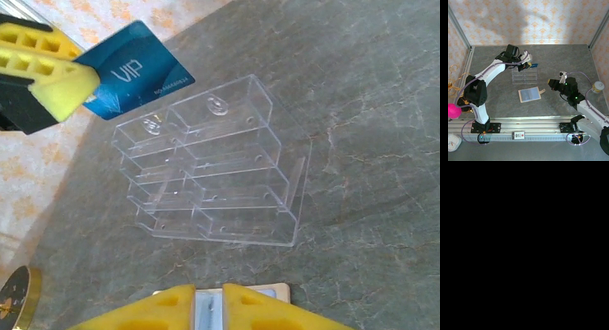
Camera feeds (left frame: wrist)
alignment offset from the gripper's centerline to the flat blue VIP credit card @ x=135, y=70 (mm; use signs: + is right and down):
(-46, -46)
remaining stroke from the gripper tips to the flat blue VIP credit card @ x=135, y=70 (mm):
139
